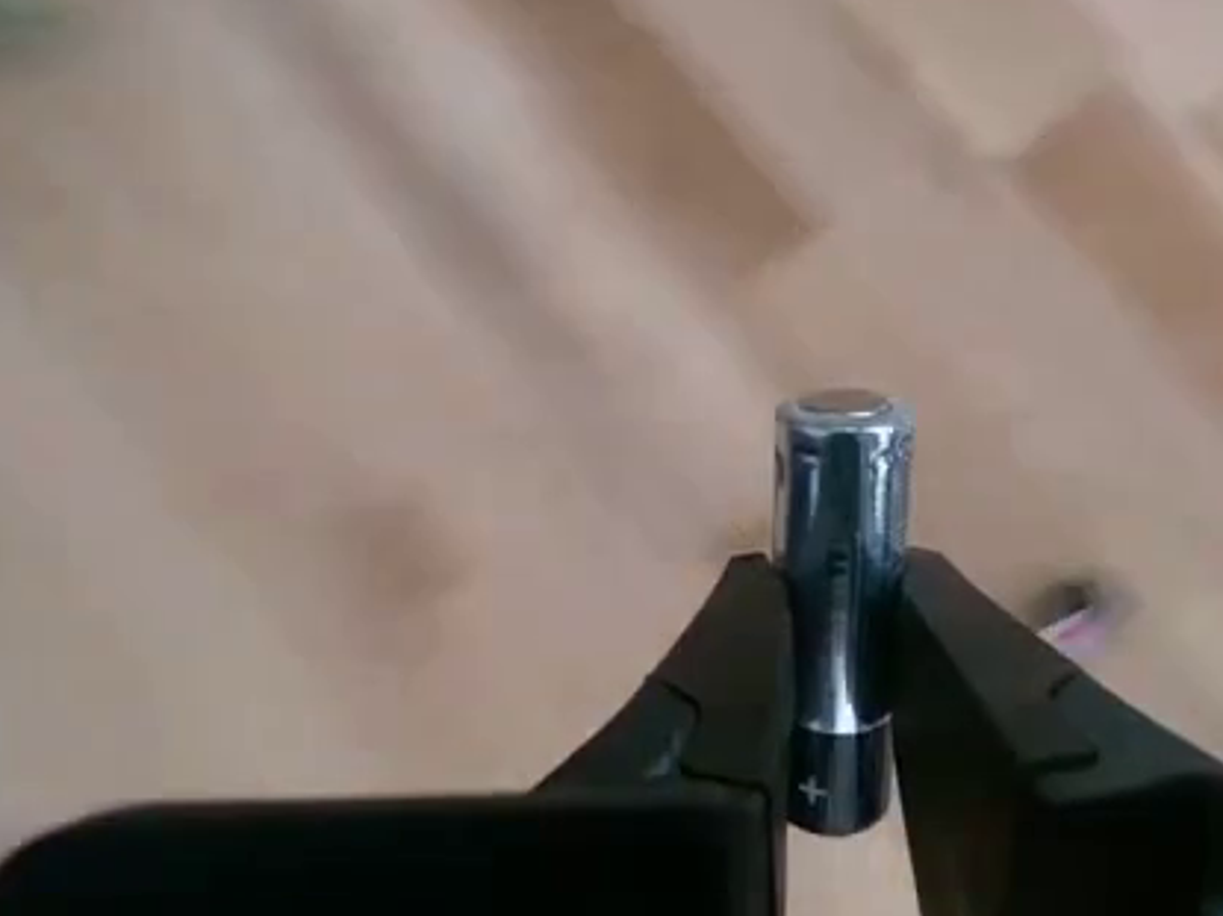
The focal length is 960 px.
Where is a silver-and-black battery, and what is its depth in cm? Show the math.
Position in the image: (841, 428)
Edge pixels: (832, 835), (845, 390)
Apparent size = √((845 - 832)² + (835 - 390)²) = 445 px
Physical size ≈ 4.5 cm
Distance from the camera = focal length × physical size / apparent size = 960 × 4.5 / 445 = 9.7 cm
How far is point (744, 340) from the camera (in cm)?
25.8
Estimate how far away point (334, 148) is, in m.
0.274
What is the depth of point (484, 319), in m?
0.267
